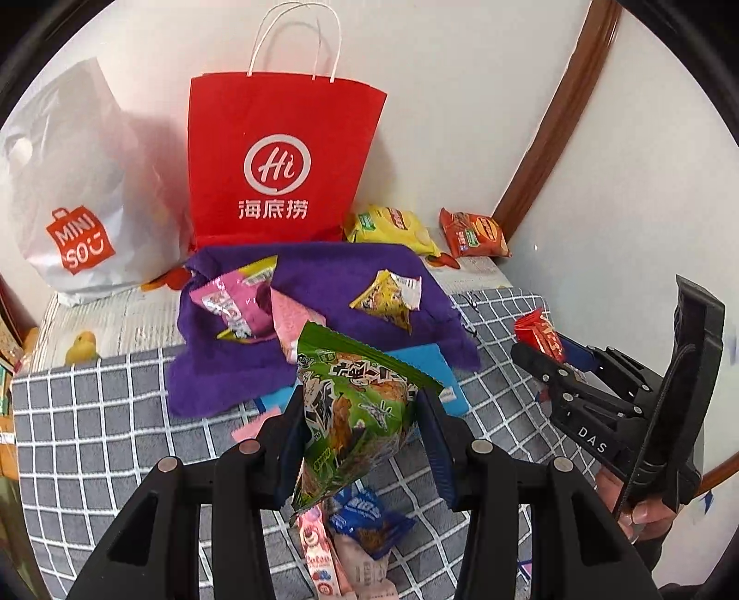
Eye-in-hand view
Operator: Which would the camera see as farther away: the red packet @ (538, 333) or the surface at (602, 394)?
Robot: The red packet @ (538, 333) sits farther back.
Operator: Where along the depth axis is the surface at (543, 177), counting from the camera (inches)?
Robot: Looks like 20.6 in.
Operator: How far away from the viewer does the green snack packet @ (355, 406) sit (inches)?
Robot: Around 3.4 in.
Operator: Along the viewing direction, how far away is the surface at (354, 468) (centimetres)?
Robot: 8.9 cm.
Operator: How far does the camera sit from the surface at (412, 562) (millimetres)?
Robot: Depth: 189 mm.
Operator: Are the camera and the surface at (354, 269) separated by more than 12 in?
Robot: Yes
